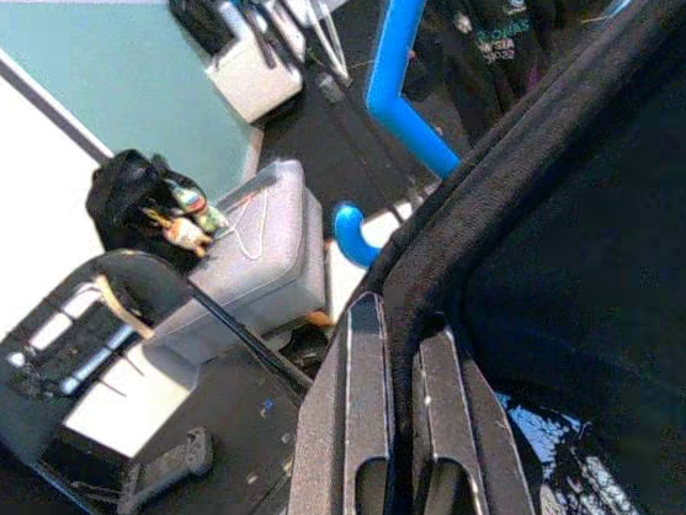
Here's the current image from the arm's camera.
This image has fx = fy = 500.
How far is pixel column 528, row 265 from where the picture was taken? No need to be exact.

approx. 102 millimetres

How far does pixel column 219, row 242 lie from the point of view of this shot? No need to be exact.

approx. 1388 millimetres

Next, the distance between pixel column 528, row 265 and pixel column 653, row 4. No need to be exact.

approx. 54 millimetres

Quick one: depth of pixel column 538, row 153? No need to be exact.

approx. 86 millimetres

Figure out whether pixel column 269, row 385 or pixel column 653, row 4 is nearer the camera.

pixel column 653, row 4

